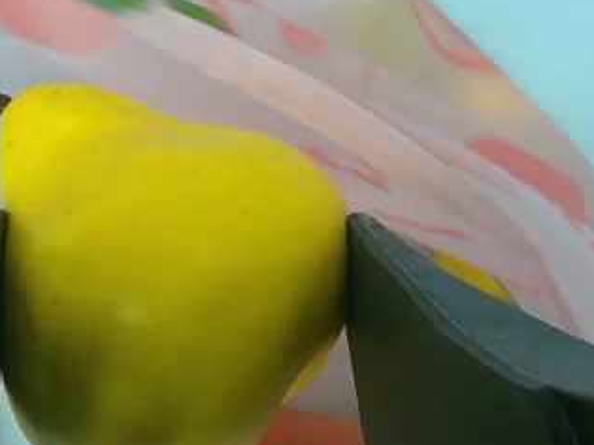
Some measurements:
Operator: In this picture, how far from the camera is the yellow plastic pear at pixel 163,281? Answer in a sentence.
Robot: The yellow plastic pear at pixel 163,281 lies at roughly 0.122 m from the camera.
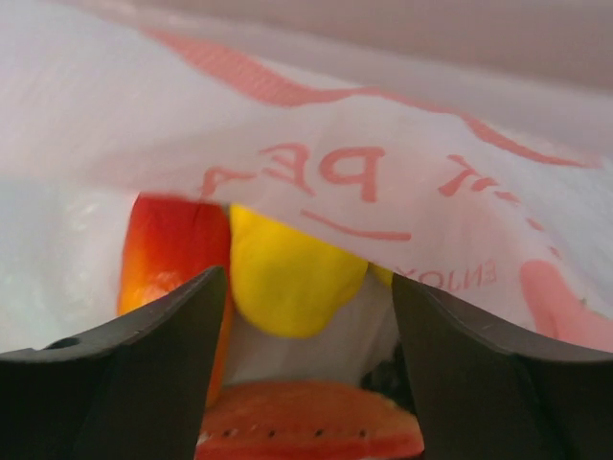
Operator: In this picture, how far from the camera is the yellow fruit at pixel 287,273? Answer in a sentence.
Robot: The yellow fruit at pixel 287,273 lies at roughly 0.179 m from the camera.
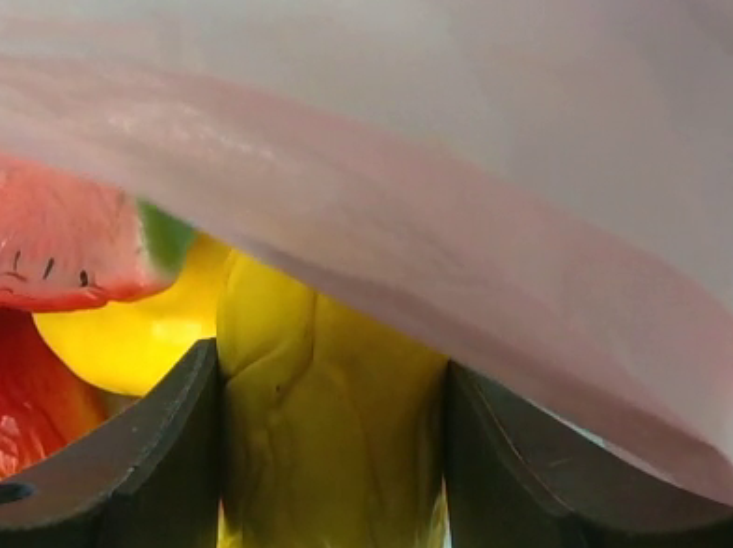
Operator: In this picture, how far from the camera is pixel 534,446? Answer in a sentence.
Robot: Pixel 534,446 lies at roughly 0.091 m from the camera.
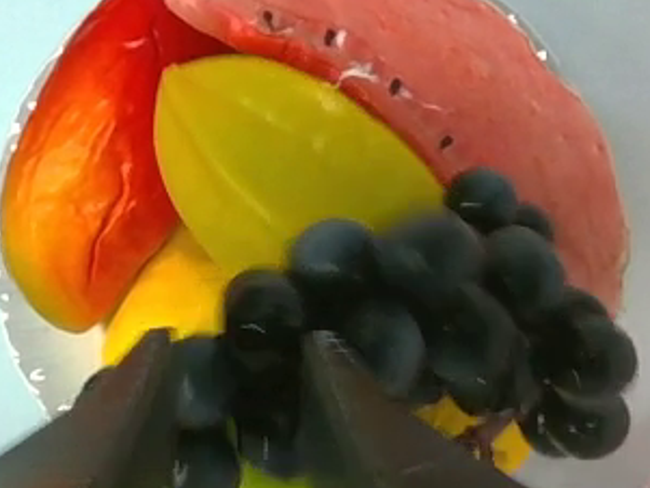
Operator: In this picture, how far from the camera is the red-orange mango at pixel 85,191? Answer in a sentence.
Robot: The red-orange mango at pixel 85,191 lies at roughly 0.238 m from the camera.
